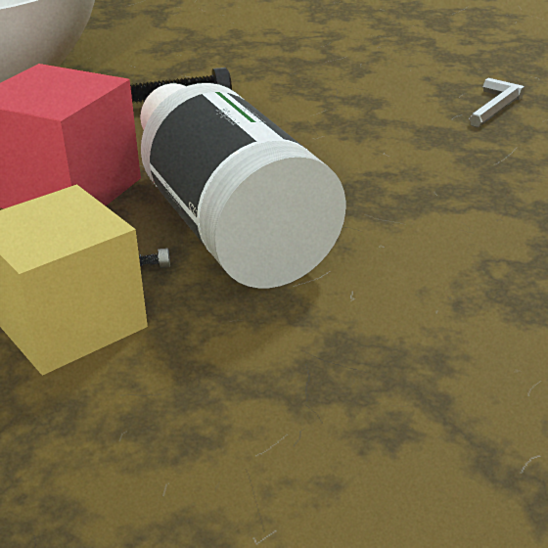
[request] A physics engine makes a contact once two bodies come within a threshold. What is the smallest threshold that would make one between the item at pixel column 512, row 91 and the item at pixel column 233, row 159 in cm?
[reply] 13
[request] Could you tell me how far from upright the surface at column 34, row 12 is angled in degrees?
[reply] 15
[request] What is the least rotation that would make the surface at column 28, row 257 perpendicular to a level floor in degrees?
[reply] 90
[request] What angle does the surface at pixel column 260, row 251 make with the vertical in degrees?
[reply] 0
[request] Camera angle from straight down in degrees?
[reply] 56
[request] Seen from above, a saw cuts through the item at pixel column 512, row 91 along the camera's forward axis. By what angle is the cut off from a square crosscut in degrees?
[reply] 52
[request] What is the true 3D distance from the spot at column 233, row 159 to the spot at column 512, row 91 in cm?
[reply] 23
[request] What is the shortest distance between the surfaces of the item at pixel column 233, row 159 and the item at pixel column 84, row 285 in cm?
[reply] 3
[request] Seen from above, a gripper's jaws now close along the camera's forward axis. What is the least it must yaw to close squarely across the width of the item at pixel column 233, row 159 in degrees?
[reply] 63
